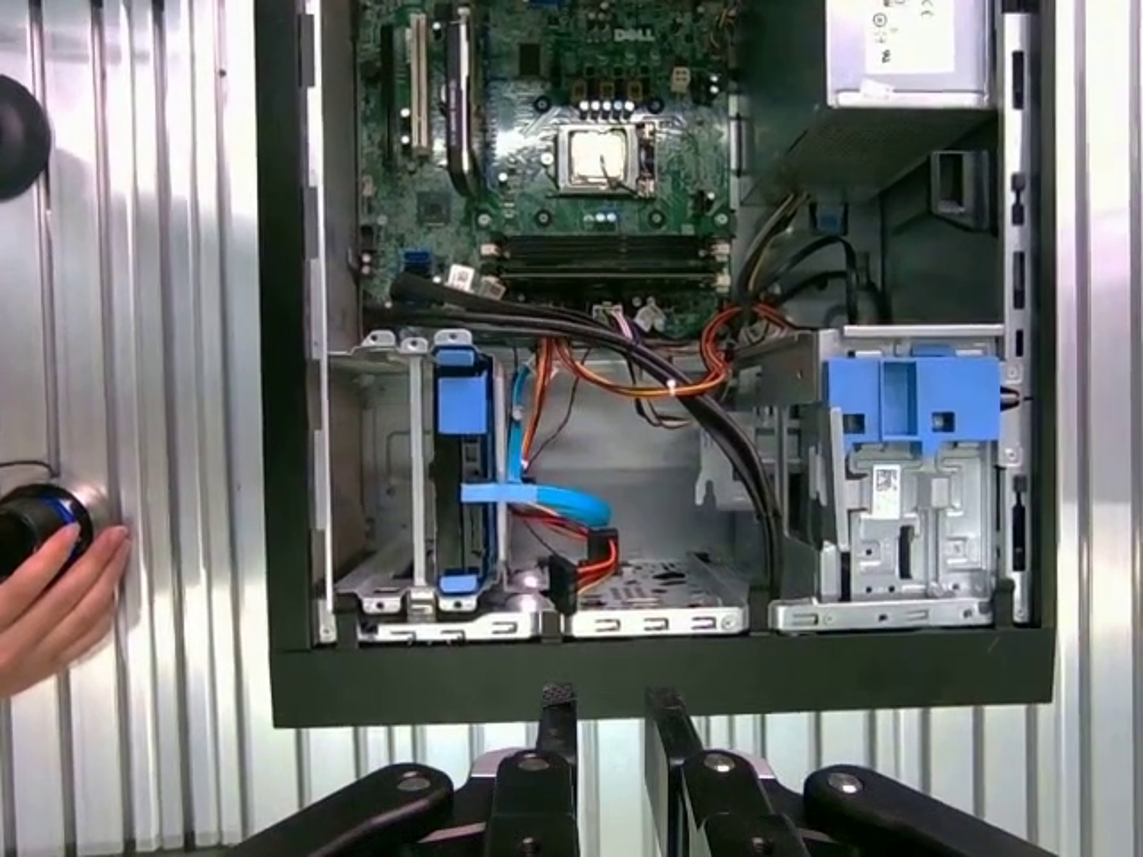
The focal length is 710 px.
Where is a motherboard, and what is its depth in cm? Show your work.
Location: (545, 141)
Edges: (359, 158), (731, 158)
Apparent size = 731 - 359 = 372 px
True size ≈ 24.4 cm
Distance = focal length * true size / apparent size = 710 * 24.4 / 372 = 46.6 cm
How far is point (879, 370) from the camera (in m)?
0.318
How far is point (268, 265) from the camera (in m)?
0.303
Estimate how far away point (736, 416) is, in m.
0.432
